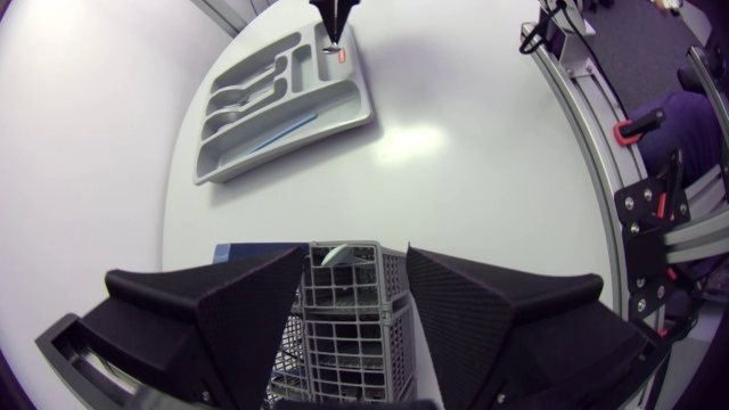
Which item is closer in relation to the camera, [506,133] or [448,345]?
[448,345]

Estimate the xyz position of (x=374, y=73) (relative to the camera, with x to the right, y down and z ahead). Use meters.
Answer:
(0.034, -0.187, 0.401)

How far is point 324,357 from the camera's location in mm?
185

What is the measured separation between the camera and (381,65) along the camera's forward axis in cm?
40.0

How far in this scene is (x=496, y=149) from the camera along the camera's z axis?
0.289 metres

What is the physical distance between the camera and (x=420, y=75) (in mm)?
364

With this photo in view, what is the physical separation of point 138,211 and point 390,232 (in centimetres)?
63.8

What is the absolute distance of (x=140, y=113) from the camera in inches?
21.31

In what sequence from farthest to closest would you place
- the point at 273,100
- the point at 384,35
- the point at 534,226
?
the point at 273,100 > the point at 384,35 > the point at 534,226

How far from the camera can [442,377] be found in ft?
0.216

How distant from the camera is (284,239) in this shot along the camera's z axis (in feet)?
1.238

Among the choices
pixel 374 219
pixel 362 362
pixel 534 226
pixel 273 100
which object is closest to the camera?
pixel 362 362

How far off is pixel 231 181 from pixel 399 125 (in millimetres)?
332

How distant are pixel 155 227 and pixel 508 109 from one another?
815 mm

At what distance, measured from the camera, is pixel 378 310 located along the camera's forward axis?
0.181 meters

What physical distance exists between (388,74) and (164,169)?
2.177 ft

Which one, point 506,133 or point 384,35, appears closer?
point 506,133

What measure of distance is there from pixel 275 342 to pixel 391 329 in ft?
0.476

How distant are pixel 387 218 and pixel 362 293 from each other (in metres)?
0.140

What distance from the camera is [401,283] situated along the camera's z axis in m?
0.248

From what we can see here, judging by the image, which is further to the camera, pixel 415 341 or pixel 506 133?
pixel 506 133

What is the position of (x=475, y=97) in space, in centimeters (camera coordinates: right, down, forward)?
(17.1, -12.4, 31.9)

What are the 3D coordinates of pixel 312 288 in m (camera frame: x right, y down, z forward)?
(-0.035, 0.087, 0.204)
